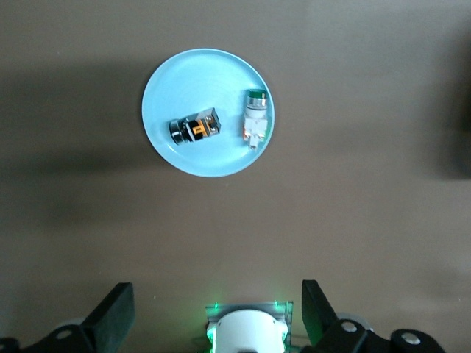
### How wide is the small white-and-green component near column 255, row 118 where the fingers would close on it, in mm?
The width across the small white-and-green component near column 255, row 118 works out to 30mm.

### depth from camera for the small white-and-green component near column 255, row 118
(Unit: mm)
The distance from the camera to the small white-and-green component near column 255, row 118 is 385mm.

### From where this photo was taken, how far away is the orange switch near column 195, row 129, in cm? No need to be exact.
The z-distance from the camera to the orange switch near column 195, row 129 is 39cm.

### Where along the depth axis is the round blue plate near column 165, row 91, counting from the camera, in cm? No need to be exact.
From where the picture was taken, the round blue plate near column 165, row 91 is about 40cm away.

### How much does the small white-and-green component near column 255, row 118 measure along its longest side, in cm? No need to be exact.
The longest measurement of the small white-and-green component near column 255, row 118 is around 8cm.

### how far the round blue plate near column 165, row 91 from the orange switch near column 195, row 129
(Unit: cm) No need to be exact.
As the crow flies, the round blue plate near column 165, row 91 to the orange switch near column 195, row 129 is 7cm.

